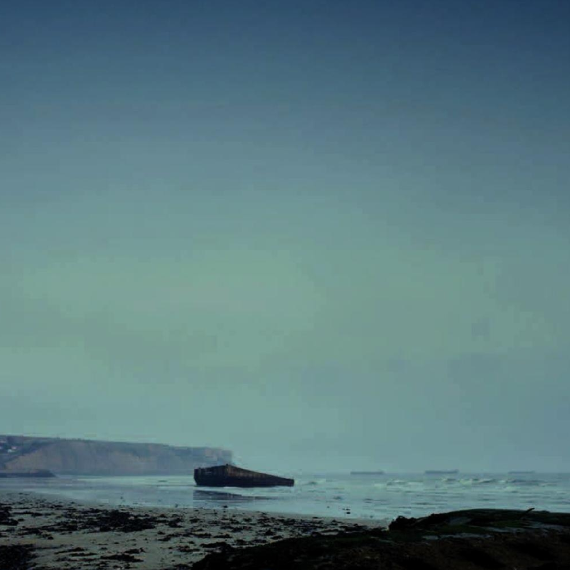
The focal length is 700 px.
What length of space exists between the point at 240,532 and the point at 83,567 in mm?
8756

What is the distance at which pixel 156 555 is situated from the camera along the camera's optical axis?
54.2 feet

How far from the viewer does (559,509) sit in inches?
1430

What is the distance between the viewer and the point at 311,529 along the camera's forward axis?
2480cm

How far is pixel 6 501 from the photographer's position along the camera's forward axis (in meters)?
37.6

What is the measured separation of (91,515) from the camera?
2859 cm

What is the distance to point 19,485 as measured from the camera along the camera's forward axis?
74956 mm

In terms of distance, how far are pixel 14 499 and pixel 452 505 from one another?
26467mm

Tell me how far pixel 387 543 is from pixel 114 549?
36.0 feet

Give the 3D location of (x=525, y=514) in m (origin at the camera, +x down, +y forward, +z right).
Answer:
(4.68, 13.90, 4.75)

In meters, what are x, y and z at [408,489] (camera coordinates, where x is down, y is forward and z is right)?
(21.13, 69.77, 12.38)

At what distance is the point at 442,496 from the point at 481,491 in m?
9.08

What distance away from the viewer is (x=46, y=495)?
4792 cm

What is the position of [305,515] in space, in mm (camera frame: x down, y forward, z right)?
(10837, 31299, 931)

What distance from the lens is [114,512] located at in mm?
29861

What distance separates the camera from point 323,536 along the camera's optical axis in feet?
31.2
